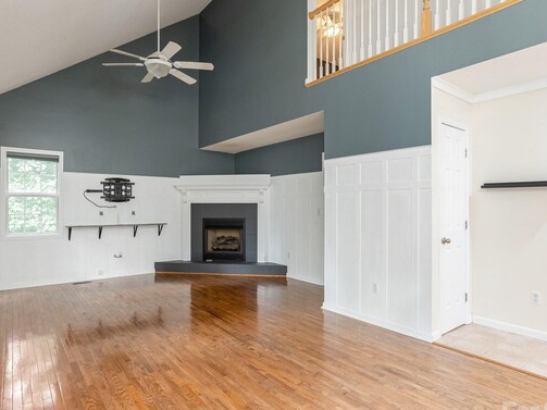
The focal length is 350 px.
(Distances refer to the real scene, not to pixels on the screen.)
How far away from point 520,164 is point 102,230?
642cm

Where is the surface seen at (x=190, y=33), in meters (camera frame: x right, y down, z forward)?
(-1.82, -3.77, 7.53)

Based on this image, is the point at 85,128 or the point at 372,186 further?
the point at 85,128

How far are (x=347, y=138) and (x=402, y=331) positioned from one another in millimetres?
2279

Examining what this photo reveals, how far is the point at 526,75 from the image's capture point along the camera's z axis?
11.2 feet

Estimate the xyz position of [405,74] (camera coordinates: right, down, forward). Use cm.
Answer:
(138, -137, 366)

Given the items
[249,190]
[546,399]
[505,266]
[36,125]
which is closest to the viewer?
[546,399]

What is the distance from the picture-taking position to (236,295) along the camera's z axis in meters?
5.24

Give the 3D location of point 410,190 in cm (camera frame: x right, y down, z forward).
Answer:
(143, -15, 365)

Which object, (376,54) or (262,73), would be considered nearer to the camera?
(376,54)

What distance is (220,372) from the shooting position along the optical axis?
9.12 ft

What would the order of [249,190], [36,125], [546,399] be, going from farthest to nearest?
[249,190] → [36,125] → [546,399]

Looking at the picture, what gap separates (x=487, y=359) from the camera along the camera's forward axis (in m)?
3.06

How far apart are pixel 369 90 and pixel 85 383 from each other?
394 cm

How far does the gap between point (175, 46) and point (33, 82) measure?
10.3 ft

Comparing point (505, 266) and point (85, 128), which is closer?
point (505, 266)

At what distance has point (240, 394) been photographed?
2457 millimetres

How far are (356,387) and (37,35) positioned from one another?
490 cm

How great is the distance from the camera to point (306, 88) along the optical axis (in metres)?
4.86

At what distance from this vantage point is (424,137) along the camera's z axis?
11.5 ft

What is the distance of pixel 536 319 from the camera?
356cm

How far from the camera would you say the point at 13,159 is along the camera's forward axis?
221 inches

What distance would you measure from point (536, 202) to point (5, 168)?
725 centimetres
